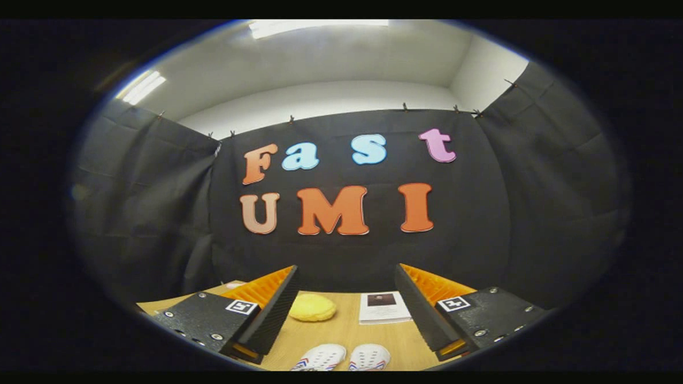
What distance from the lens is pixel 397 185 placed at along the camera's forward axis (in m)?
0.814

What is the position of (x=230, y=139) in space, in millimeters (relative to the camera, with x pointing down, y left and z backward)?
(-420, 754, -1076)

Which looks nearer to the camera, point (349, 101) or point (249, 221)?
point (249, 221)

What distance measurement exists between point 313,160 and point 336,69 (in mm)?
910

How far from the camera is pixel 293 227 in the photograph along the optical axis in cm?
86.7

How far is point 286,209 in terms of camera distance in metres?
0.891

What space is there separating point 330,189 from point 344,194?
0.066 m

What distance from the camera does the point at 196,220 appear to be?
923 millimetres

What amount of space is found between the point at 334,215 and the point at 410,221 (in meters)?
0.341

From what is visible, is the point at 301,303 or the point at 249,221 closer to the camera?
the point at 301,303

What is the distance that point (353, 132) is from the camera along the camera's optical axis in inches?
35.53

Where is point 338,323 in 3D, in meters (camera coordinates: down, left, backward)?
(0.516, 0.014, -0.494)

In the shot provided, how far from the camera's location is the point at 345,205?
2.758 feet

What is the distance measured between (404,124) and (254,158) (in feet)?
2.763

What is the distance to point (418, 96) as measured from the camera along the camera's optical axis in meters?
1.115

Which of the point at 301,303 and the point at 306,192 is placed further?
the point at 306,192

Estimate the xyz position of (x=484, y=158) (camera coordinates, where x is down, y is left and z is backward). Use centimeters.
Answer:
(-21.2, -72.5, -74.4)

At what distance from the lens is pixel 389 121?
882 mm

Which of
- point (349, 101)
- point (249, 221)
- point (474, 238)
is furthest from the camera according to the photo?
point (349, 101)

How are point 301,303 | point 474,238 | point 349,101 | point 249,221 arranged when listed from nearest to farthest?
point 301,303, point 474,238, point 249,221, point 349,101

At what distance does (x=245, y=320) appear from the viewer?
0.183 ft

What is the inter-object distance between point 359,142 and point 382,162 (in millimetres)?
167

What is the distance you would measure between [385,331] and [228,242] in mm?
968
